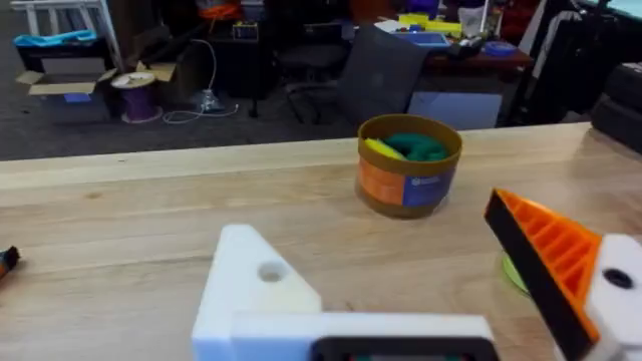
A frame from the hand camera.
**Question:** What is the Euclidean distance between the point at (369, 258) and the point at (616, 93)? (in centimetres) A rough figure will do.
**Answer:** 60

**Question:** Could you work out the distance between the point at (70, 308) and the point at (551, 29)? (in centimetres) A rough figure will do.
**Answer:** 272

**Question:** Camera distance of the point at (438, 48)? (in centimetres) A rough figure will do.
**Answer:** 141

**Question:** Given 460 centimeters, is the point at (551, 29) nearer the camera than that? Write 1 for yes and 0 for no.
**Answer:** 1

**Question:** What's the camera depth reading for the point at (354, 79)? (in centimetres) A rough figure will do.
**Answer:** 152

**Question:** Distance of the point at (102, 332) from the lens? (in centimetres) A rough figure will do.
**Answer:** 36

